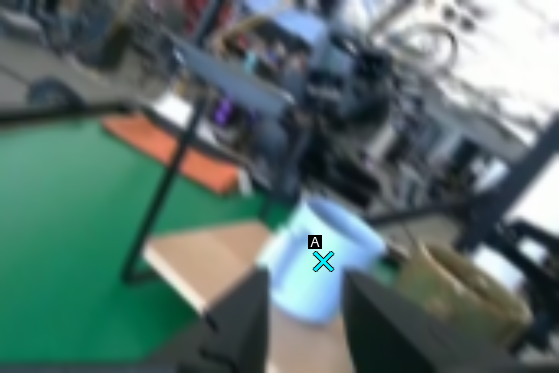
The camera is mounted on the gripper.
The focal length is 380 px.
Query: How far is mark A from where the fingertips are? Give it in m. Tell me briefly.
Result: 0.206 m away.
